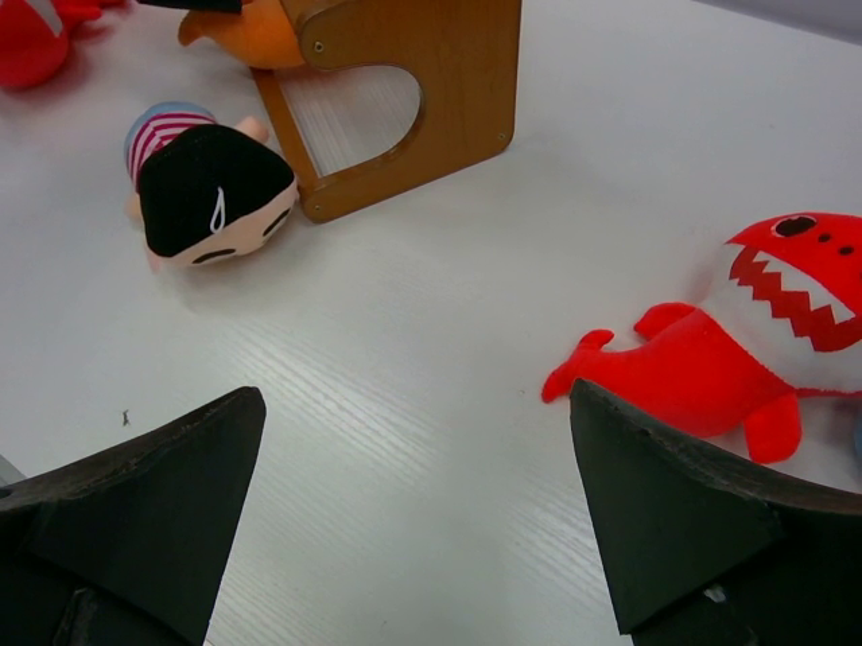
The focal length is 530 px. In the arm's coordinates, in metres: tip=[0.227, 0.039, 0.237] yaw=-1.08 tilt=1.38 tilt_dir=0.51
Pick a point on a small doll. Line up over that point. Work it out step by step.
Small doll: at (213, 194)
Spot straight below the gripper: (455, 520)
Gap right in the image ~ -0.158 m
Gap up in the image ~ 0.203 m
Image right, in the arm's axes = (cos(yaw), sin(yaw)) = (cos(-1.08), sin(-1.08)) = (0.471, -0.882)
Image up, in the arm's axes = (-sin(yaw), cos(yaw)) = (0.882, 0.471)
Move = gap right * image right + gap up * image up = -0.158 * (0.471, -0.882) + 0.203 * (0.882, 0.471) = (0.105, 0.235) m
Target = tip + move = (0.227, 0.039) + (0.105, 0.235) = (0.332, 0.274) m
Length of the move = sqrt(0.105**2 + 0.235**2) = 0.257 m
Already lined up (within 0.02 m)? 0.257 >= 0.02, so no
